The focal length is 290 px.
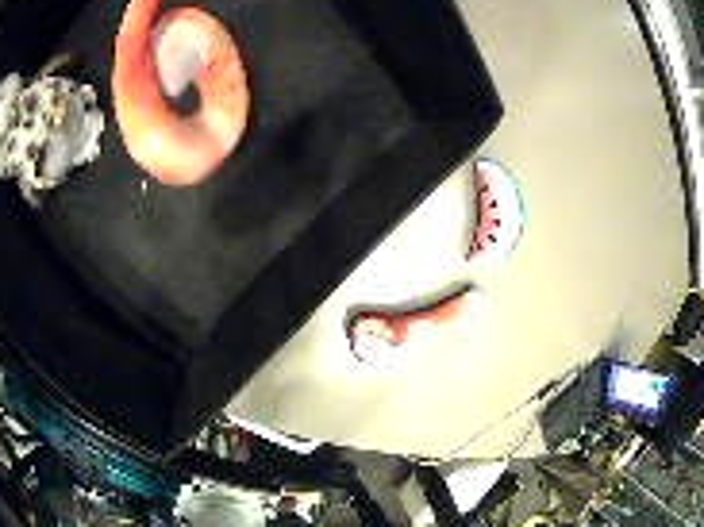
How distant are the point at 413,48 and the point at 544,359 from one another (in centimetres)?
61.4

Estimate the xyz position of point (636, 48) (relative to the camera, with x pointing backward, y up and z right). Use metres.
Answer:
(-0.264, 0.412, 0.502)

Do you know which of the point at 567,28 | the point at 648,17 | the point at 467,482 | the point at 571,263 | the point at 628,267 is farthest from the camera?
the point at 467,482

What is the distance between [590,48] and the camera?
26.6 centimetres

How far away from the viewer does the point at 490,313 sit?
0.416 metres

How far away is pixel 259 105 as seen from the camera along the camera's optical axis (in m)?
0.251

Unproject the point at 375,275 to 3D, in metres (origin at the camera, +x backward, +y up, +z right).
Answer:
(-0.350, -0.014, 0.027)

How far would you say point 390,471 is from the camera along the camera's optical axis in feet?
5.166

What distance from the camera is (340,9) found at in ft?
0.740

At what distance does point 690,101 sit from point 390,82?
2.152 metres

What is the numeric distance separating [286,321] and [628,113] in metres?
0.637

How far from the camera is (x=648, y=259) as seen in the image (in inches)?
19.17

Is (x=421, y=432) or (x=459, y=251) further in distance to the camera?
(x=421, y=432)

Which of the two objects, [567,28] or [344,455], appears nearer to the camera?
[567,28]

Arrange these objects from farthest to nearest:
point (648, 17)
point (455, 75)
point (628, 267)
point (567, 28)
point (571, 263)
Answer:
point (648, 17) > point (628, 267) > point (571, 263) > point (567, 28) > point (455, 75)

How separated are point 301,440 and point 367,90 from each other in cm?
126.2

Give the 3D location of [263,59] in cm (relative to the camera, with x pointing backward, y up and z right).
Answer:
(-23.4, 18.2, -9.5)

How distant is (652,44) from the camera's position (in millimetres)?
616

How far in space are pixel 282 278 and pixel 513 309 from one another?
0.372 meters

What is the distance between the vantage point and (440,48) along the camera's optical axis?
165 millimetres

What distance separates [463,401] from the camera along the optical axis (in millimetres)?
483

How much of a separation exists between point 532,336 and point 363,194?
1.452ft

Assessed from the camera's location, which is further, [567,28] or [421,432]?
[421,432]
